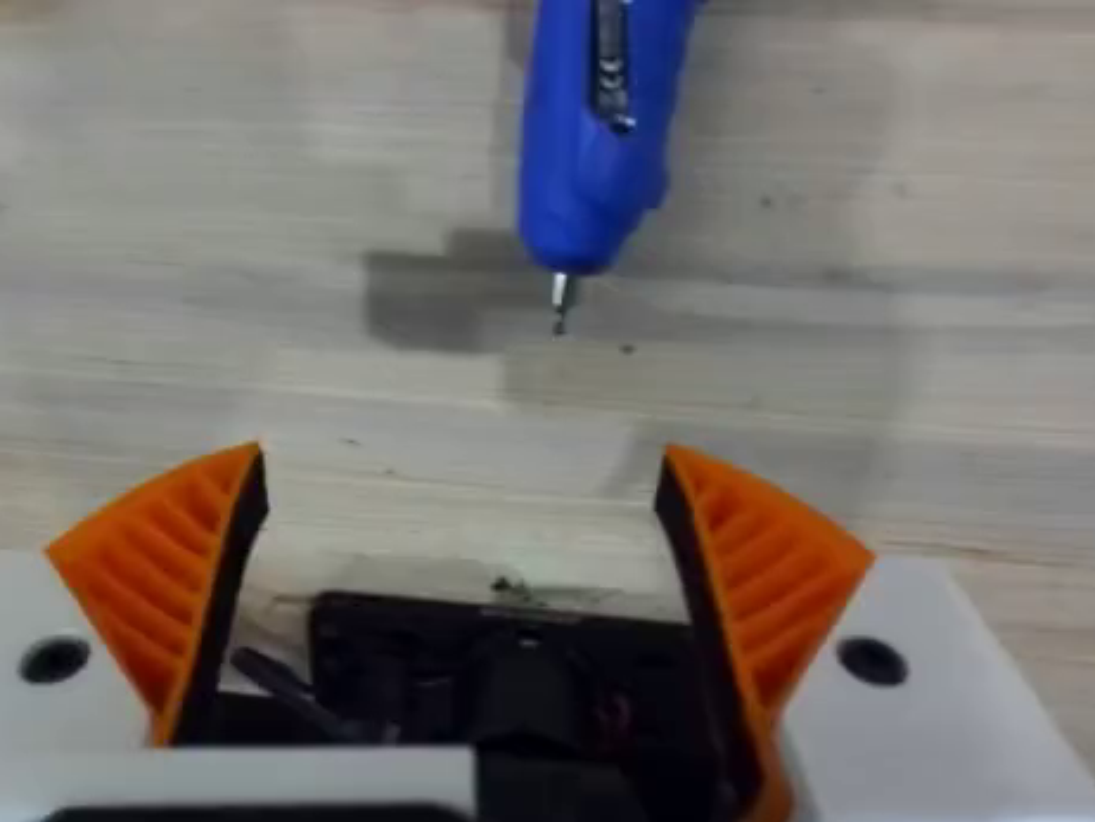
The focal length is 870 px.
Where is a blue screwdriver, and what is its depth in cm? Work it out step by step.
Location: (610, 43)
Edges: (522, 148), (667, 174)
Size in the image = sqrt((667 - 522)^2 + (174 - 148)^2) = 147 px
Actual size ≈ 4.5 cm
Distance = focal length * actual size / size in the image = 870 * 4.5 / 147 = 26.6 cm
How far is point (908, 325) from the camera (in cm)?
31.4
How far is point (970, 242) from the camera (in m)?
0.300
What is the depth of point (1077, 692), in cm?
37.3
